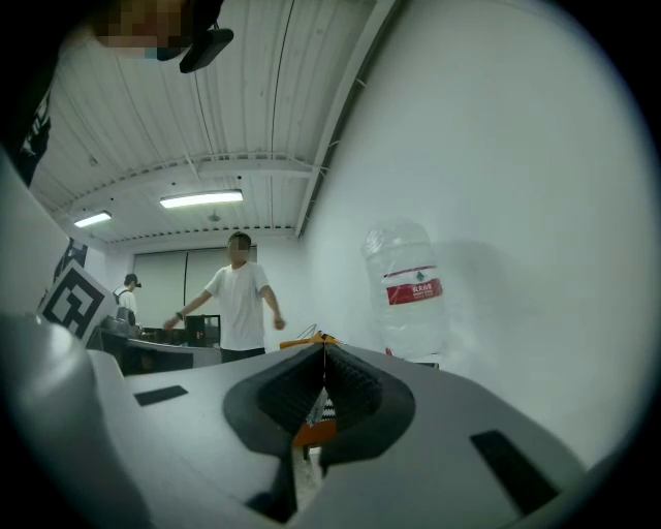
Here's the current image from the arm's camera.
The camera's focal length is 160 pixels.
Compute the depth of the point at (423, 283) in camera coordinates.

Around 0.428 metres

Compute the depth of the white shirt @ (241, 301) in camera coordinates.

Around 1.043 metres

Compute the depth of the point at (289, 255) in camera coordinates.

Around 3.325 metres

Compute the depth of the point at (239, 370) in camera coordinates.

Around 0.061 metres

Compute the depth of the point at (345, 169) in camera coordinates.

Around 1.382 metres

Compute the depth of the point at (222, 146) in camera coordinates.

Around 1.332 metres

